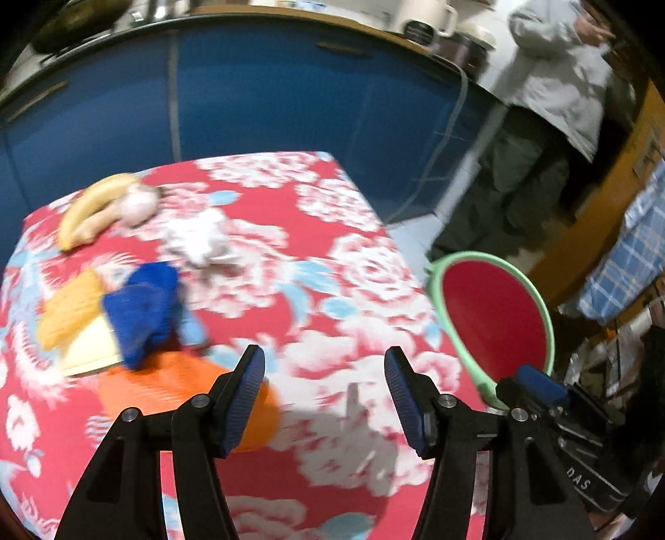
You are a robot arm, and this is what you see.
Query: Say which is more distant from the camera: pixel [348, 388] or pixel [324, 170]. Answer in JSON.
Result: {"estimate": "pixel [324, 170]"}
Query: Depth ordering question: pixel [332, 359] in front of pixel [135, 329] relative to the camera? Answer in JSON.
Result: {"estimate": false}
Query: How far is pixel [220, 169] from me, looking through this camera in cm? Answer in JSON.
Result: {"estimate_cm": 31.8}
Query: Which one's further back, pixel [433, 393] or pixel [278, 291]? Answer in JSON.
Result: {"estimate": "pixel [278, 291]"}
Query: Quick check: how far is pixel [348, 388] from pixel [332, 359] in cm? Answer in JSON.
Result: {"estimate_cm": 2.6}
Query: Please estimate how far pixel [278, 291] lies from pixel [220, 169]. Measure in cm. Answer in JSON.
Result: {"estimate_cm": 22.2}
